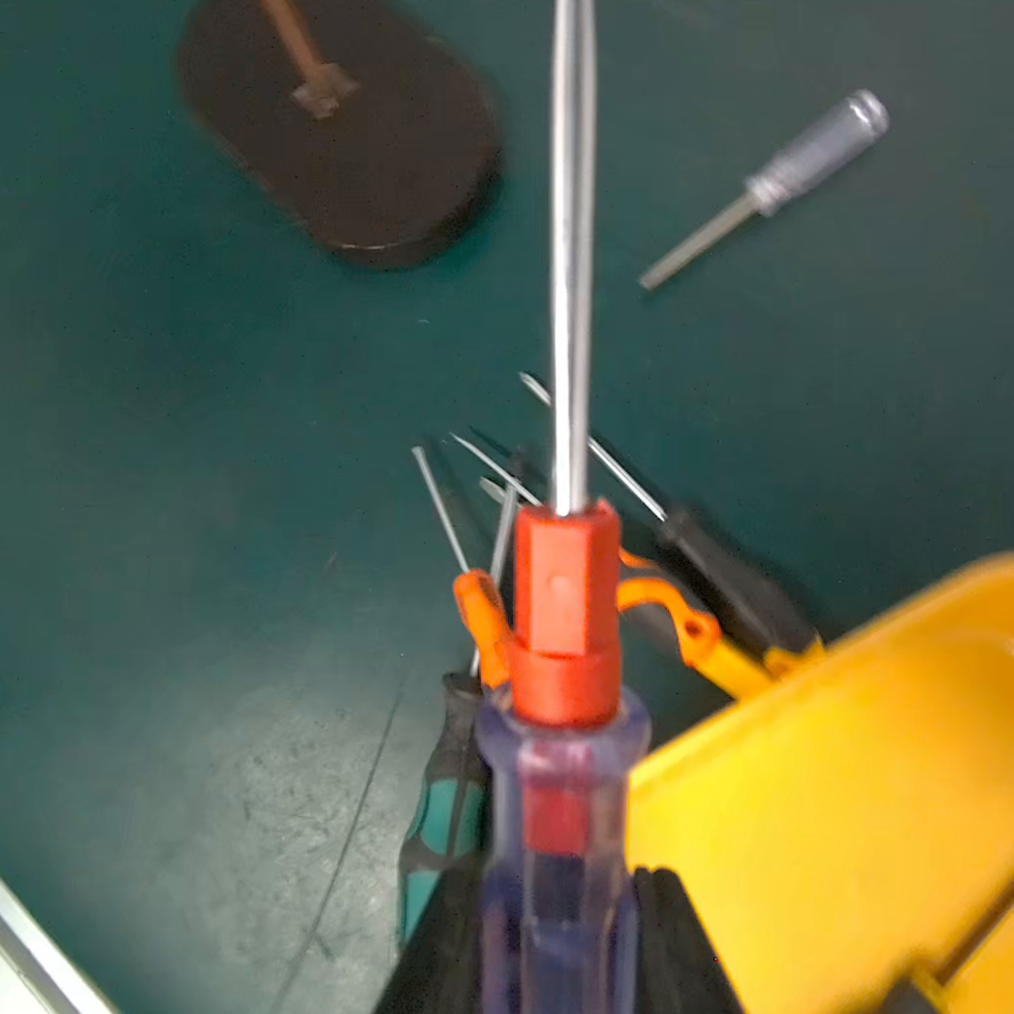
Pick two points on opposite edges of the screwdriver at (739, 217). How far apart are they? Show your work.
Real size ≈ 15.7 cm
Edge pixels: (650, 290), (880, 103)
Apparent size = √((880 - 650)² + (290 - 103)²) = 296 px
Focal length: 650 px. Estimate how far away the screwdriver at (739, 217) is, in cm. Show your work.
Depth = focal length × real size / apparent size = 650 × 15.7 / 296 = 34.5 cm
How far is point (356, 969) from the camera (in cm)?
28.9
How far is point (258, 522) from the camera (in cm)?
34.5
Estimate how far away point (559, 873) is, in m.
0.074
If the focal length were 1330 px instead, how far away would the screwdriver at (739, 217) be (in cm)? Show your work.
Depth = focal length × real size / apparent size = 1330 × 15.7 / 296 = 70.5 cm
